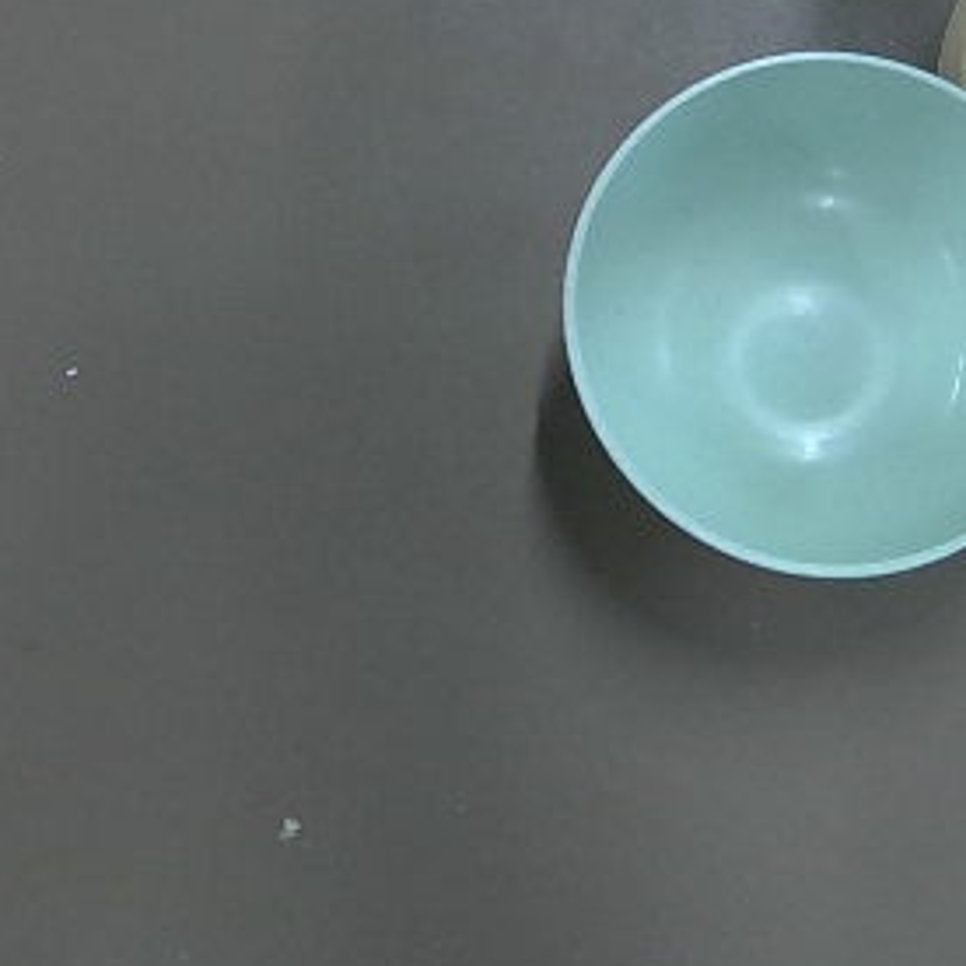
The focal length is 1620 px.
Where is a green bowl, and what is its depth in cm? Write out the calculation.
Location: (827, 267)
Endpoints: (831, 54), (831, 575)
Apparent span = 575 - 54 = 521 px
Actual span ≈ 13.4 cm
Depth = focal length * actual span / apparent span = 1620 * 13.4 / 521 = 41.7 cm
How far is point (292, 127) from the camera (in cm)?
47.2
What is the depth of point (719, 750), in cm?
43.6
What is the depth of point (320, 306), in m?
0.46
